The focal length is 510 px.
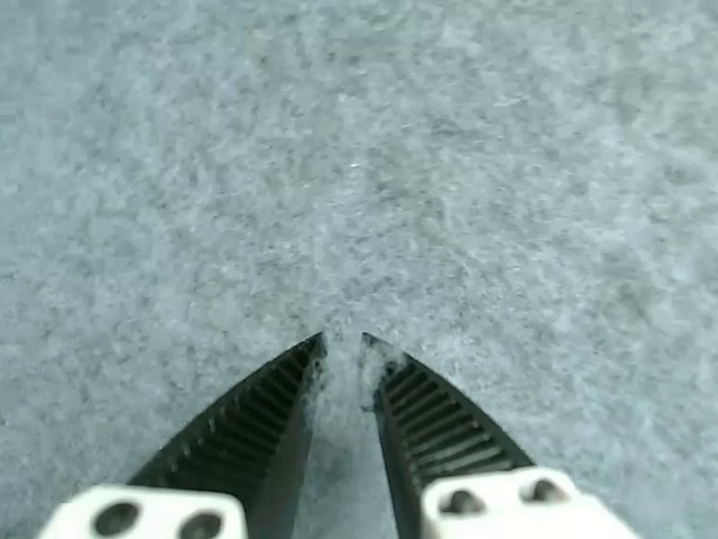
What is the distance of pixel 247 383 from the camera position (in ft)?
0.351

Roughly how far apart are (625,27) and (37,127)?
0.164m

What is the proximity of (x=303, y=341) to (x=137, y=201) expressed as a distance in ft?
0.203

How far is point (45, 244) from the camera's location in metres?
0.144

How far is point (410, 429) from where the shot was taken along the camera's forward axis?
95 mm

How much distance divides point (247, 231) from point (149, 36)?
0.213ft

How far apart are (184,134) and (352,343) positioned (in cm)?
7.4

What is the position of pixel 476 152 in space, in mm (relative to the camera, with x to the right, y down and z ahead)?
(30, -29, 128)

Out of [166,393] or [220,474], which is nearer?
[220,474]

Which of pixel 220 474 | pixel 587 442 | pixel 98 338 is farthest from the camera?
pixel 98 338

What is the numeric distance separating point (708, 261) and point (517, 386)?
0.055m

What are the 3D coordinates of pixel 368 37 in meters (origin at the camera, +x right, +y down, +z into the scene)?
(0.003, -0.061, 0.134)

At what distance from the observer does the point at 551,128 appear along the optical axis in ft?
0.413

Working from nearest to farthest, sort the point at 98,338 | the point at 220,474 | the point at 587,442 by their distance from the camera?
the point at 220,474 < the point at 587,442 < the point at 98,338

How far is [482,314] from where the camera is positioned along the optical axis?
0.123 m

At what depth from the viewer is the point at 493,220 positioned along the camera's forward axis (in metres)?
0.125

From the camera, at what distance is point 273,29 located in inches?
5.45

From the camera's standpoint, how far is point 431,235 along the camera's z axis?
127 mm

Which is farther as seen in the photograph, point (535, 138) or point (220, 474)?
point (535, 138)

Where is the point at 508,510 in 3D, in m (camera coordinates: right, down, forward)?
(0.021, 0.034, 0.072)

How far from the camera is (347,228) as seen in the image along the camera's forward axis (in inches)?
5.14

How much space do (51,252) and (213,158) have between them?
0.054 m
